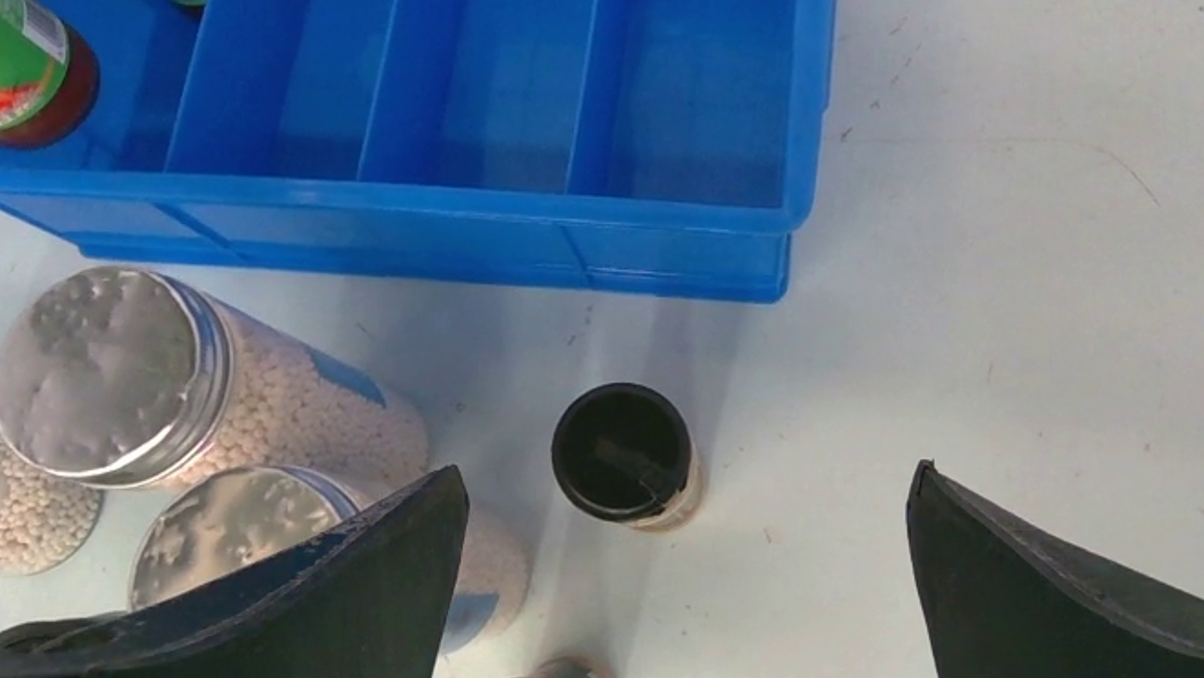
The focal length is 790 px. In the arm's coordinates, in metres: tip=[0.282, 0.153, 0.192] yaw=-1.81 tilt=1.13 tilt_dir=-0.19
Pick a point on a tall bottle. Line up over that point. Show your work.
Tall bottle: pixel (6, 71)
Spot straight below the gripper: (729, 543)
Gap right in the image ≈ -0.236 m
Gap up in the image ≈ 0.149 m
Image right, in the arm's axes = (cos(yaw), sin(yaw)) = (cos(-1.81), sin(-1.81)) = (-0.237, -0.972)
Image up, in the arm's axes = (-sin(yaw), cos(yaw)) = (0.972, -0.237)
Move = gap right × image right + gap up × image up = -0.236 × (-0.237, -0.972) + 0.149 × (0.972, -0.237) = (0.201, 0.194) m
Goal = tip + move = (0.282, 0.153) + (0.201, 0.194) = (0.483, 0.347) m
Length of the move = √(0.201² + 0.194²) = 0.279 m
Already lined up (within 0.02 m)? 0.279 ≥ 0.02, so no
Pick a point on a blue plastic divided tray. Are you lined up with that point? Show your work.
Blue plastic divided tray: pixel (483, 123)
Spot straight below the gripper: (729, 543)
Gap right in the image ≈ -0.115 m
Gap up in the image ≈ 0.195 m
Image right, in the arm's axes = (cos(yaw), sin(yaw)) = (cos(-1.81), sin(-1.81)) = (-0.237, -0.972)
Image up, in the arm's axes = (-sin(yaw), cos(yaw)) = (0.972, -0.237)
Move = gap right × image right + gap up × image up = -0.115 × (-0.237, -0.972) + 0.195 × (0.972, -0.237) = (0.217, 0.066) m
Goal = tip + move = (0.282, 0.153) + (0.217, 0.066) = (0.499, 0.219) m
Length of the move = √(0.217² + 0.066²) = 0.227 m
Lined up (within 0.02 m)? 0.227 ≥ 0.02, so no
